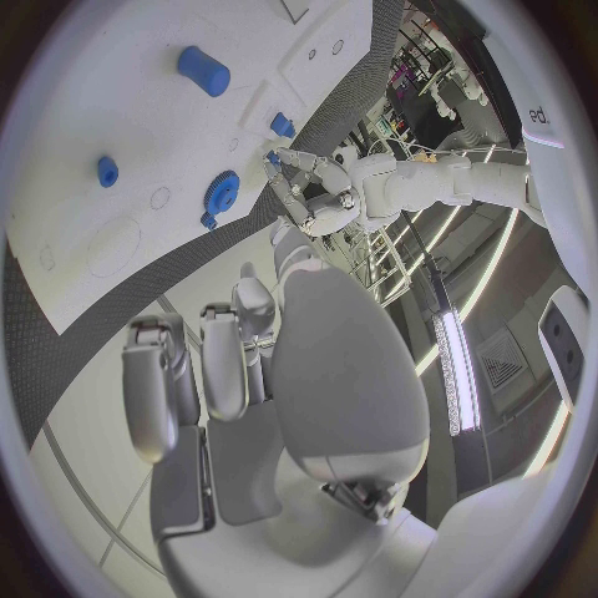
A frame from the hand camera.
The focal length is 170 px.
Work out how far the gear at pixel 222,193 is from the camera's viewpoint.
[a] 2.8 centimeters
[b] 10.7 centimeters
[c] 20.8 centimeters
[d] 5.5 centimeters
[c]
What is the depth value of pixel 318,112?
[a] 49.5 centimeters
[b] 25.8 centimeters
[b]
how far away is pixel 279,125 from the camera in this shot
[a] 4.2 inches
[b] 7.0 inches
[b]
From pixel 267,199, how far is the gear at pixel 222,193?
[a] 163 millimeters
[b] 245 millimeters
[b]
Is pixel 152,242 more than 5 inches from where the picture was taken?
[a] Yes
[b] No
[a]
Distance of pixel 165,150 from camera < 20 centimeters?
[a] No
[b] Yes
[b]
